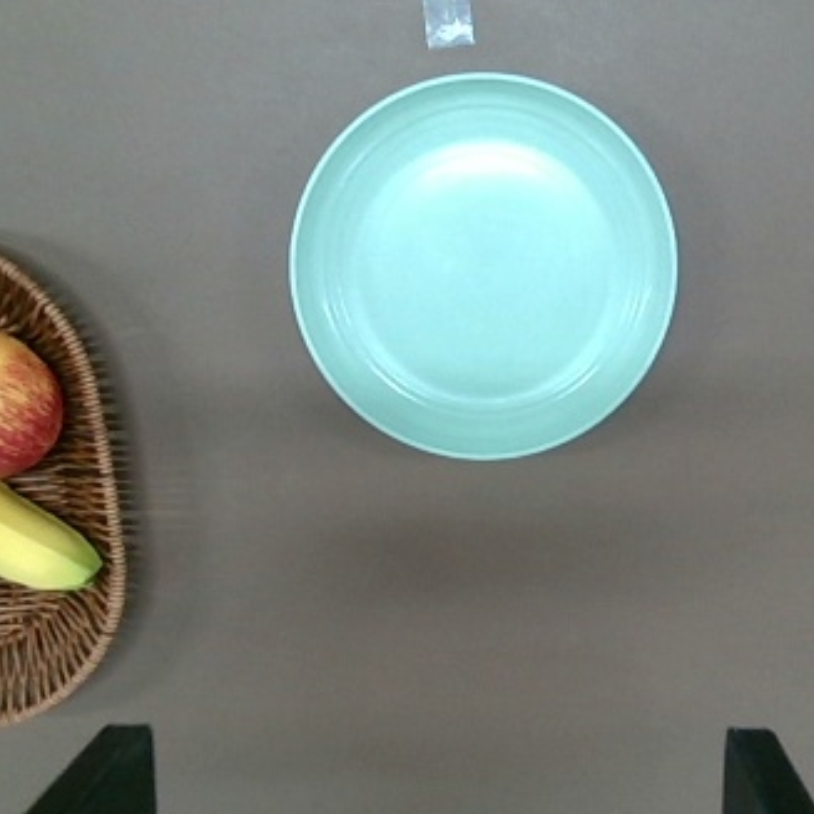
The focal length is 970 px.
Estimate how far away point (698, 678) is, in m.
0.564
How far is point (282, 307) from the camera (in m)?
0.520
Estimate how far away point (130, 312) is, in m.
0.520
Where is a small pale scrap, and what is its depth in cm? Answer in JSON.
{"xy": [449, 11], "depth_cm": 49.1}
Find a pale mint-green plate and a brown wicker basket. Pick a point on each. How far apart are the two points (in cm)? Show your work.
Pale mint-green plate: pixel (486, 247), depth: about 51.0 cm
Brown wicker basket: pixel (23, 648), depth: about 54.3 cm
Offset in the image plane: about 34.4 cm
Depth offset = 54.3 - 51.0 = 3.3 cm
Straight-line distance = sqrt(offset in the image plane^2 + depth offset^2) = sqrt(34.4^2 + 3.3^2) = 34.6 cm
